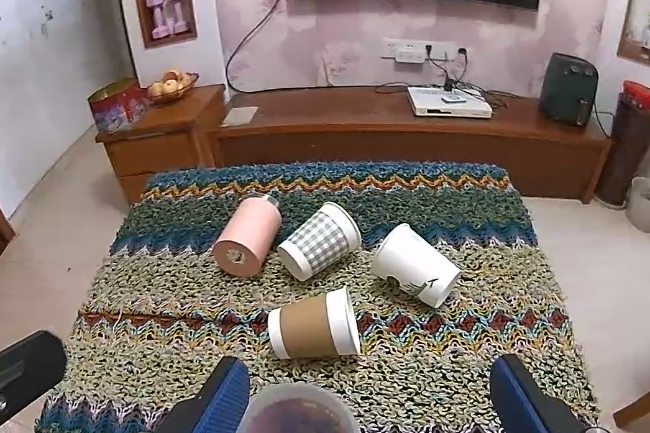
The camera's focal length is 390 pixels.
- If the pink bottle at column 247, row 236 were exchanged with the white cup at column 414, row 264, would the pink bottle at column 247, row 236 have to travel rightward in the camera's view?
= yes
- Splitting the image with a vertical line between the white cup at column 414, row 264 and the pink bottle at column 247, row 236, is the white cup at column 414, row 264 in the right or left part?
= right
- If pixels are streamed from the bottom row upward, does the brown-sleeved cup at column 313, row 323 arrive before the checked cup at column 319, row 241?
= yes
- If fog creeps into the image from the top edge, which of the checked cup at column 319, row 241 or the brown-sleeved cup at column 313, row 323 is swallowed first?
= the checked cup
